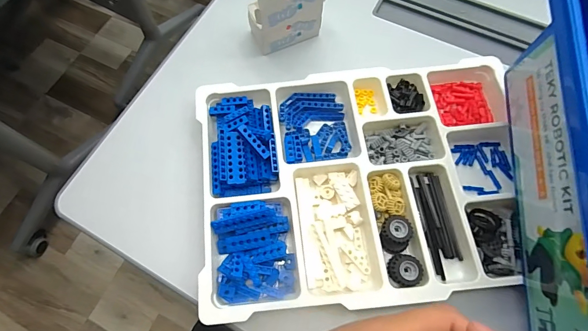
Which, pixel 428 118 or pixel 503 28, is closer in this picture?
pixel 428 118

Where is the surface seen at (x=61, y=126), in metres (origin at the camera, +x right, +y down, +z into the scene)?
(-0.793, -0.132, 1.111)

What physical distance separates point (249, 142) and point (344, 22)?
0.245 meters

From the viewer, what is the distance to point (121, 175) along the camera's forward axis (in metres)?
0.448

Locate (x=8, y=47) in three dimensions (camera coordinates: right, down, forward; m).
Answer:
(-0.942, -0.388, 1.053)

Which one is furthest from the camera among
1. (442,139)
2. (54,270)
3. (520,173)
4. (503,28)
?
(54,270)

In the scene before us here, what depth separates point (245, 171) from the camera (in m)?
0.380

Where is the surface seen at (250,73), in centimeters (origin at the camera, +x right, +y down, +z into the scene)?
(-6.2, -12.8, 46.9)

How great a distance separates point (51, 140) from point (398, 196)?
117.5 centimetres

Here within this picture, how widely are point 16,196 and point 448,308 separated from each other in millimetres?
1233

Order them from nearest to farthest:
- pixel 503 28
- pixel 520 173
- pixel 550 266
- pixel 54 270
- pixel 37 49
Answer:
pixel 550 266
pixel 520 173
pixel 503 28
pixel 54 270
pixel 37 49

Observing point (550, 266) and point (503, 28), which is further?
point (503, 28)

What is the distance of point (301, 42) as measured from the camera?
481mm

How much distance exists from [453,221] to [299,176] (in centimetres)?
17.2

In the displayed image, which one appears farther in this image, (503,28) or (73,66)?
(73,66)

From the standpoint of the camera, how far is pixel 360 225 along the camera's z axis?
38.3cm

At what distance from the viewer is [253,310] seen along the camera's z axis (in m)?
0.337

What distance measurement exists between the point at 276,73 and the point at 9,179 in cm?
104.2

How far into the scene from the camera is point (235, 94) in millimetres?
422

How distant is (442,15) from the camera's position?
0.492m

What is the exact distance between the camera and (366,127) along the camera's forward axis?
0.408 meters

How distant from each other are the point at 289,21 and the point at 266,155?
7.10 inches

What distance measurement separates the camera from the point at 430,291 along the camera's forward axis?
34.4 centimetres
